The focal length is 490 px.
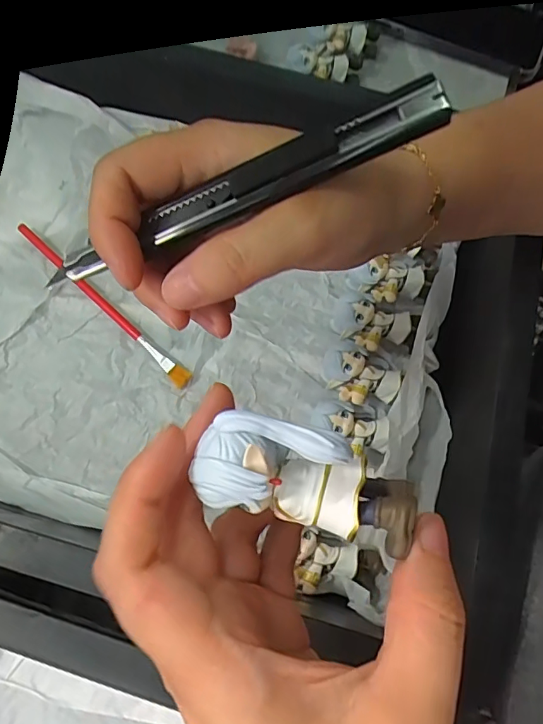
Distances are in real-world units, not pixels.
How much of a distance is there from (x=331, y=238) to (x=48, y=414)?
0.758 feet

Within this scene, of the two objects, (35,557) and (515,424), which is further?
(515,424)

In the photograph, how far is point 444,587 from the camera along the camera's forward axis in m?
0.121

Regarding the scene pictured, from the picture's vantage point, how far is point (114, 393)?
0.318 metres

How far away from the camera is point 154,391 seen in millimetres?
321

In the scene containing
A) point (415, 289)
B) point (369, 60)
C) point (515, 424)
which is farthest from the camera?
point (369, 60)

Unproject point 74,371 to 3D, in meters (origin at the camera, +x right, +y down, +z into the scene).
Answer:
(-0.128, 0.006, 0.319)

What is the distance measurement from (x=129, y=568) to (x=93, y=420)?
0.691ft

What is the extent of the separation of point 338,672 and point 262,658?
0.020 m

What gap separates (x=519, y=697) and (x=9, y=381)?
0.316 metres

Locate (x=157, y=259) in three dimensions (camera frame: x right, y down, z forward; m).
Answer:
(-0.039, -0.035, 0.168)

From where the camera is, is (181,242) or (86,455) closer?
(181,242)

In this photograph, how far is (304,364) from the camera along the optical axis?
334mm

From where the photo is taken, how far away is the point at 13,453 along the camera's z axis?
29.7 centimetres

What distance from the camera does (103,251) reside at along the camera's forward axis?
0.155 meters

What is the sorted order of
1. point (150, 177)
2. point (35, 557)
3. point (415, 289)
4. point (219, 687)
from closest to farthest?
point (219, 687) < point (150, 177) < point (35, 557) < point (415, 289)

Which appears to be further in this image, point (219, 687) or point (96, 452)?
point (96, 452)

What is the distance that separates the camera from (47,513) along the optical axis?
0.273 m

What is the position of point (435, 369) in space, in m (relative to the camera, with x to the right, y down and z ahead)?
(0.102, 0.005, 0.306)

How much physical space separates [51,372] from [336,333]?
19.1 cm

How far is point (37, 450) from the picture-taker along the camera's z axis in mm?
301

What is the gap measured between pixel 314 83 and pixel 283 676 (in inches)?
11.55

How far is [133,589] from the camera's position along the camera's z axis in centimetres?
11.7
